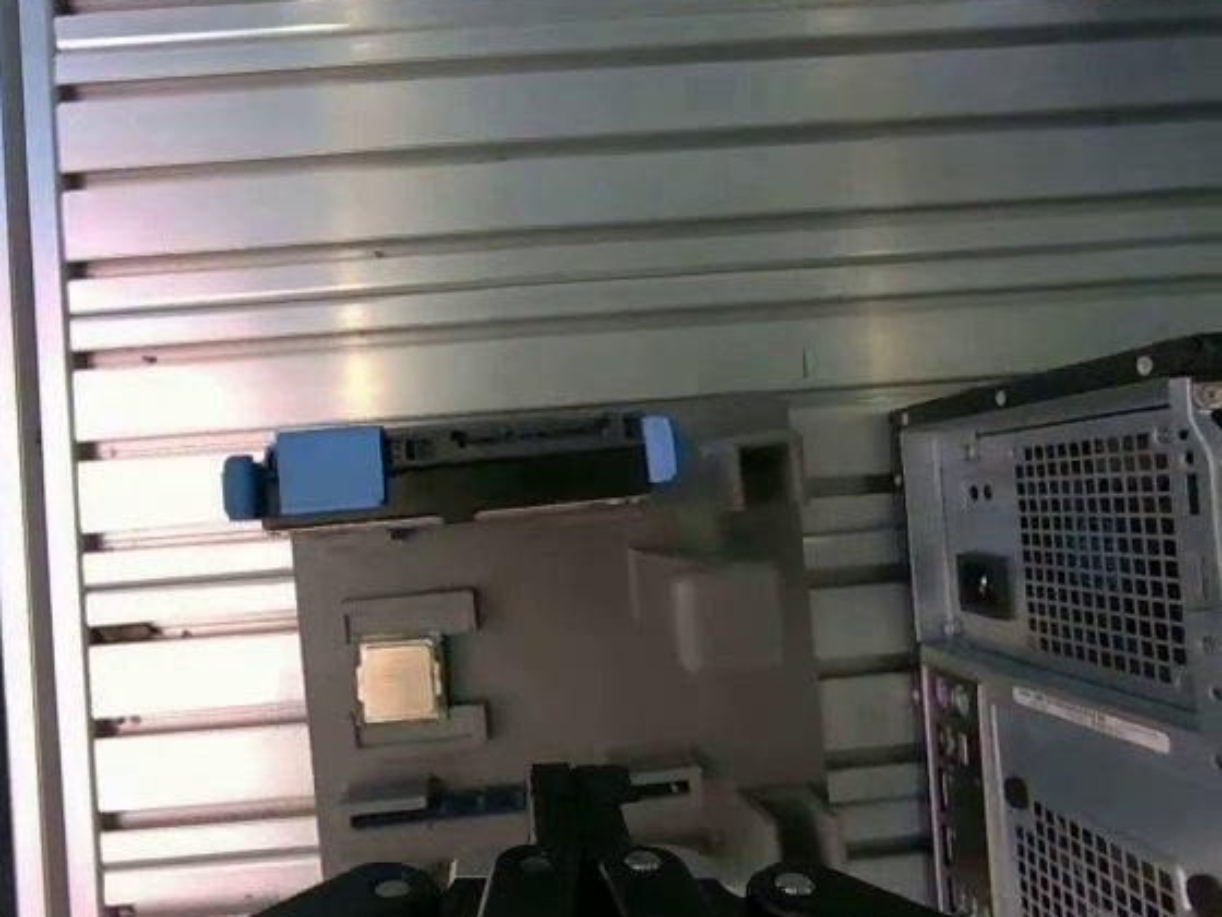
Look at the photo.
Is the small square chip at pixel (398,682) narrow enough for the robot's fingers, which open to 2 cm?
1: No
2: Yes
1: No
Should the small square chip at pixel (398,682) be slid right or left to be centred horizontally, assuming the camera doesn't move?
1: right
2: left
1: right
